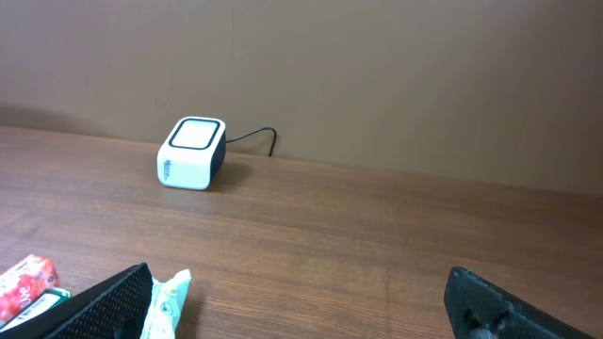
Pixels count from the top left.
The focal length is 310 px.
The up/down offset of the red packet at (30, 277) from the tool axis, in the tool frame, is 11.9 cm down.
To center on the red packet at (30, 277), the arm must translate left.
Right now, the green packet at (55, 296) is 27.7 cm from the gripper tips.
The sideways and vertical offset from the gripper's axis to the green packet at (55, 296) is 21.0 cm to the left and 13.7 cm down.
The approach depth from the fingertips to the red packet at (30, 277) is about 12.2 cm.
